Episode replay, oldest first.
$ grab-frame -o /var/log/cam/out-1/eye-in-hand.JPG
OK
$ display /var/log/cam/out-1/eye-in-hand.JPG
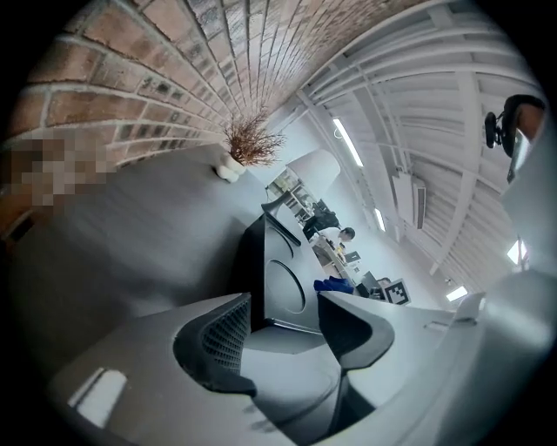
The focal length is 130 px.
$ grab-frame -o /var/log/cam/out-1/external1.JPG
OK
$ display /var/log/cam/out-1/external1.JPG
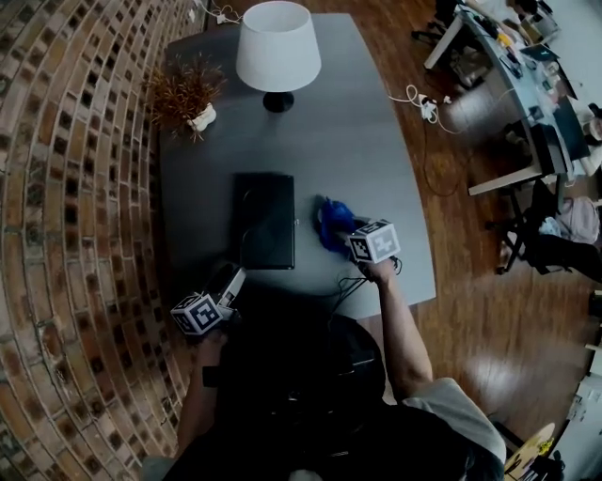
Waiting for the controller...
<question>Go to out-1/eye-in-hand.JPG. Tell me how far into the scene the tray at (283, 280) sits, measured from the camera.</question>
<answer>7.0in</answer>
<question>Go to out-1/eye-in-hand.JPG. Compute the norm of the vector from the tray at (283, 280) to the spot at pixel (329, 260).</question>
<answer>84.2in</answer>
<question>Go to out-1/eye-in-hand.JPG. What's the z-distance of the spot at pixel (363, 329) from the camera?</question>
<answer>2.1in</answer>
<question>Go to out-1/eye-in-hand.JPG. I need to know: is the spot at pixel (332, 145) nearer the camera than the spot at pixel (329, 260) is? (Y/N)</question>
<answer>N</answer>
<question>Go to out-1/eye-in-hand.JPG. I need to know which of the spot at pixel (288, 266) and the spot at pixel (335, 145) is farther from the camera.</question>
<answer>the spot at pixel (335, 145)</answer>
